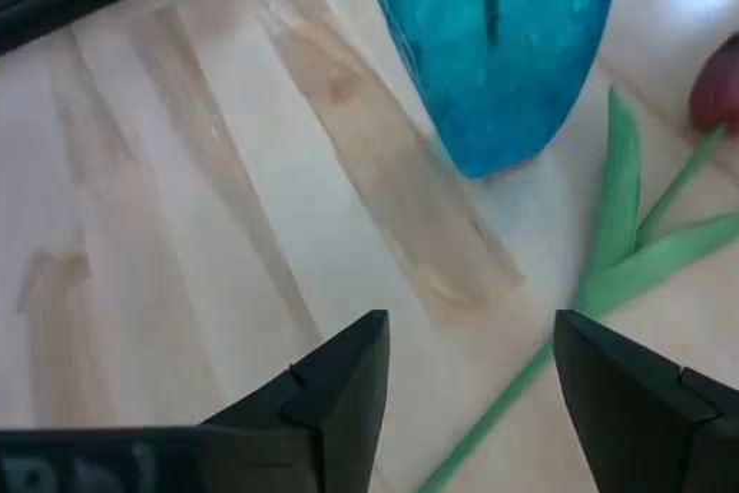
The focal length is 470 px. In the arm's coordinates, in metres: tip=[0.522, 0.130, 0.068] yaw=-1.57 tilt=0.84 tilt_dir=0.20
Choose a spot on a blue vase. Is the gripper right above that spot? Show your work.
Blue vase: at (496, 55)
Spot straight below the gripper: (508, 390)
Gap right in the image: about 0.007 m (measured parallel to the ground, though from here the point appears left of the landing spot)
Gap up in the image: about 0.086 m
Image right, in the arm's axes = (cos(yaw), sin(yaw)) = (cos(-1.57), sin(-1.57)) = (0.001, -1.000)
Image up, in the arm's axes = (-sin(yaw), cos(yaw)) = (1.000, 0.001)
Move = gap right * image right + gap up * image up = 0.007 * (0.001, -1.000) + 0.086 * (1.000, 0.001) = (0.086, -0.007) m
Target = tip + move = (0.522, 0.130) + (0.086, -0.007) = (0.608, 0.123) m
Length of the move = sqrt(0.086^2 + (-0.007)^2) = 0.086 m
Lined up (within 0.02 m)? 0.086 >= 0.02, so no
